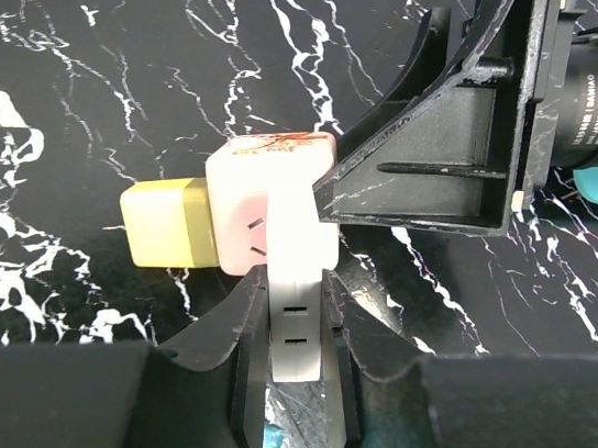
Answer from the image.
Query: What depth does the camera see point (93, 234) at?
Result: 23.4 centimetres
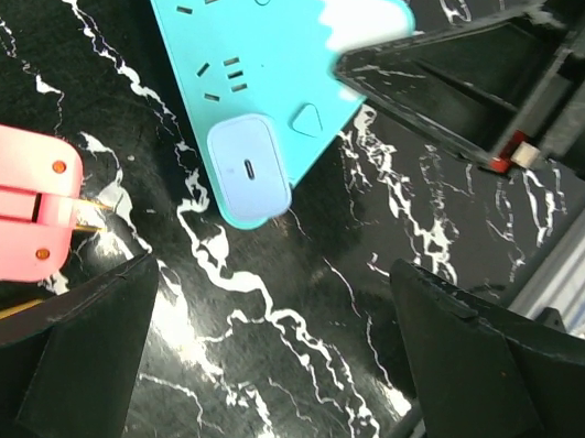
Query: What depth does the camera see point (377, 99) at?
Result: 20.0 centimetres
